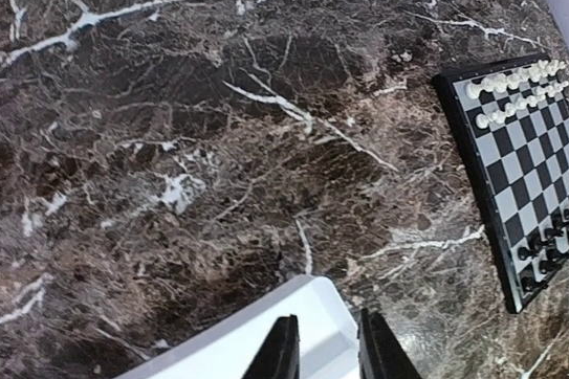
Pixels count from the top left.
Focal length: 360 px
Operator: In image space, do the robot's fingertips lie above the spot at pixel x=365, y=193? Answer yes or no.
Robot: No.
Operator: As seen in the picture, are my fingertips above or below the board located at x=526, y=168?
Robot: Below.
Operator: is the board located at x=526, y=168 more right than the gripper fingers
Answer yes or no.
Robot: Yes.
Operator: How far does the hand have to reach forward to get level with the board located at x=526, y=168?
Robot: 275 millimeters.
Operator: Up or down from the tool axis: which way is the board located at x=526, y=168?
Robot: Down.
